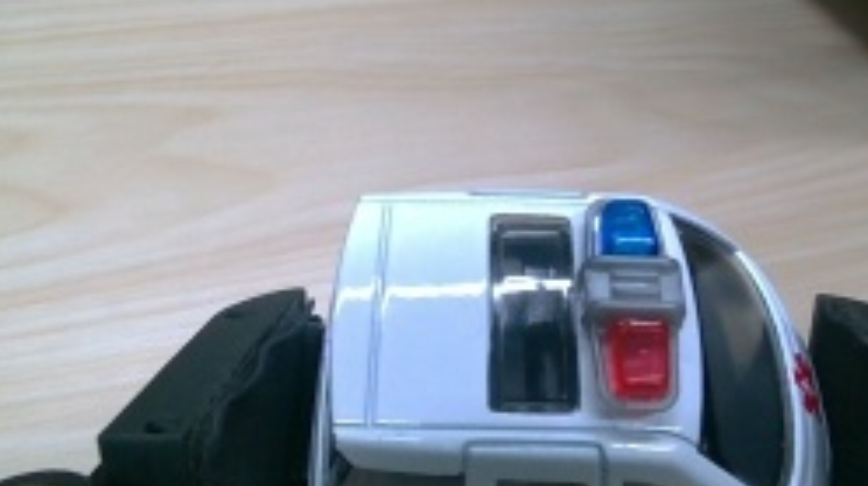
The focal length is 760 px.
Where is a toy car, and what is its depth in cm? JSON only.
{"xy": [572, 431], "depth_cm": 6.9}
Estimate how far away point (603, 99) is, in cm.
17.5
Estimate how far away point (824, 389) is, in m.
0.085
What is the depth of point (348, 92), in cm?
17.2
